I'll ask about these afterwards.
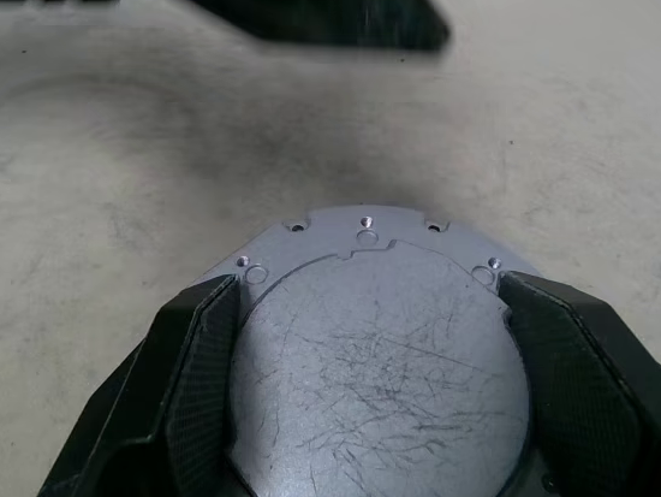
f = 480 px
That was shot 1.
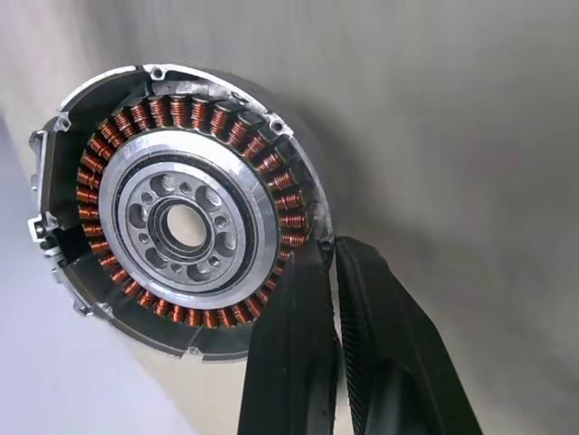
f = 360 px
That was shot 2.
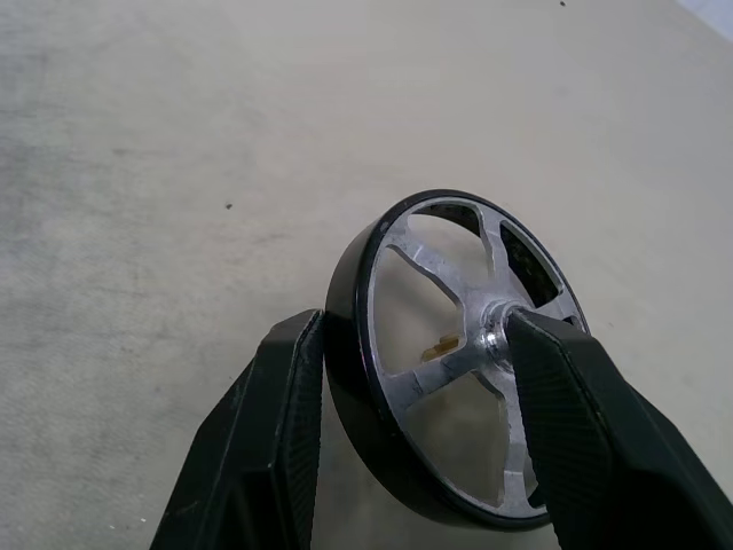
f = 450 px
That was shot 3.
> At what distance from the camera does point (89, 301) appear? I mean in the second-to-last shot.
About 12.3 cm
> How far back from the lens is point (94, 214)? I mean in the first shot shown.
About 14.6 cm
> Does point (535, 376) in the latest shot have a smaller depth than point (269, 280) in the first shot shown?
Yes
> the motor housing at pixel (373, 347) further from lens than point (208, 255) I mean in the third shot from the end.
No
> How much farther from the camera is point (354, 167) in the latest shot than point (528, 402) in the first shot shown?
8.8 cm
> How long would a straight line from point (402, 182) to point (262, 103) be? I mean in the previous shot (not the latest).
About 5.5 cm
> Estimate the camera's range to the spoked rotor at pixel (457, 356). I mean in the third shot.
About 10.2 cm
